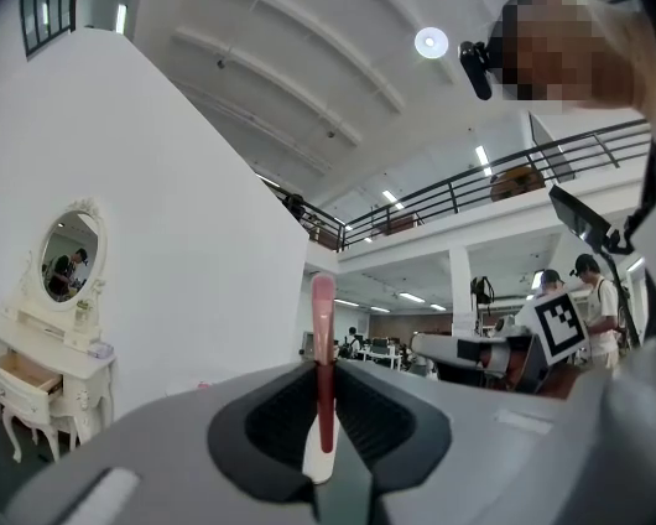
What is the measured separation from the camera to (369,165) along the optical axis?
14.688 ft

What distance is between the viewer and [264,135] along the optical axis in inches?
186.74

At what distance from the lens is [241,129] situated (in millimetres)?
4521

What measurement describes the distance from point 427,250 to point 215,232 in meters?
2.61

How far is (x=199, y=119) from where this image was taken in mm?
1227

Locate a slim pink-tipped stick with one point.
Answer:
[324,328]

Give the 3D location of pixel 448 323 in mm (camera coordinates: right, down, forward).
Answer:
(4090, 2033, 5501)

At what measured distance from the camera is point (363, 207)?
721.0 centimetres

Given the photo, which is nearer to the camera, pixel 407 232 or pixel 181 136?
pixel 181 136

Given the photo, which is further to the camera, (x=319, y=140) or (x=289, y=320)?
(x=319, y=140)

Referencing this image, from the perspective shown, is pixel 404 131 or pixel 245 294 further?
pixel 404 131

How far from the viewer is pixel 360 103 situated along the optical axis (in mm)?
3884

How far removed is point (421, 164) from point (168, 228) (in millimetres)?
6400

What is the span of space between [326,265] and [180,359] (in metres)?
3.08

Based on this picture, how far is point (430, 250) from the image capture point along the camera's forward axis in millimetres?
2519

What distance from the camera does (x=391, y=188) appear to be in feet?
20.76

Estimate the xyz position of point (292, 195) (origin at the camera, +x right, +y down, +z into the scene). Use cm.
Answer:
(-71.3, -137.8, 367.5)

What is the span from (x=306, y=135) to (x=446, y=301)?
6.70 m
